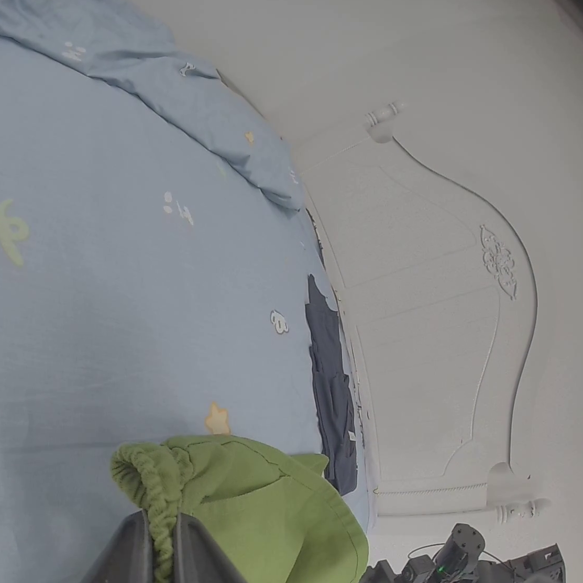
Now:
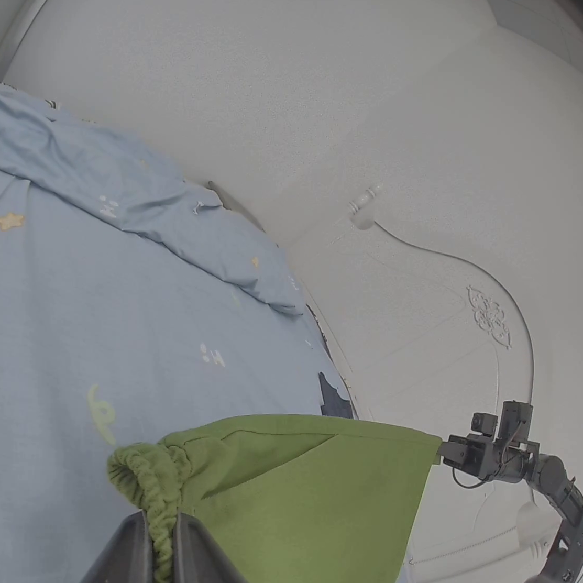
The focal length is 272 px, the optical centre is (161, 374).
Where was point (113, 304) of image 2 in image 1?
[56, 131]
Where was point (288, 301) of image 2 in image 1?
[284, 190]
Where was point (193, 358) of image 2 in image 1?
[151, 203]
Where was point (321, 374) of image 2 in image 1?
[311, 277]
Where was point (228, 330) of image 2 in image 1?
[205, 193]
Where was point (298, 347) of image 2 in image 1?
[289, 242]
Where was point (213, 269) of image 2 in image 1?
[198, 134]
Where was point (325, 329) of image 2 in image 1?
[322, 238]
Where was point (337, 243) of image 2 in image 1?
[348, 152]
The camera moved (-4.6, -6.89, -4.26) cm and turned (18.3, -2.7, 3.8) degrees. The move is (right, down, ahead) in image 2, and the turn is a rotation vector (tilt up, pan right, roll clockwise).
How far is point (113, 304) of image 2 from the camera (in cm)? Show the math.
Match in image 1: (56, 131)
Lens distortion: too large to triangulate
Depth ≈ 29.7 cm
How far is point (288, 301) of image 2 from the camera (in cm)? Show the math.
Match in image 1: (284, 190)
Lens distortion: too large to triangulate
Depth ≈ 68.0 cm
